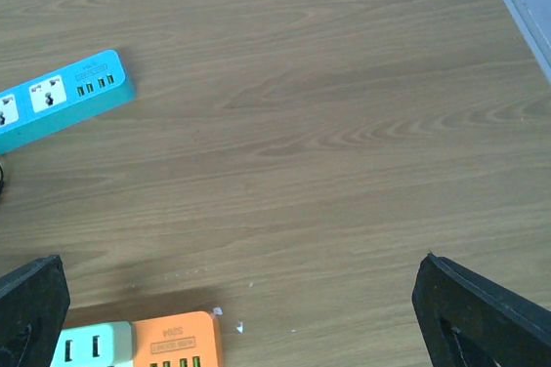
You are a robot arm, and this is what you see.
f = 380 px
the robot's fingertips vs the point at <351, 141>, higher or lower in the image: Lower.
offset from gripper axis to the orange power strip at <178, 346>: Left 0.045 m; down 0.179 m.
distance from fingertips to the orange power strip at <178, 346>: 0.216 m.
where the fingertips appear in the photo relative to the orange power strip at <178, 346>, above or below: Above.
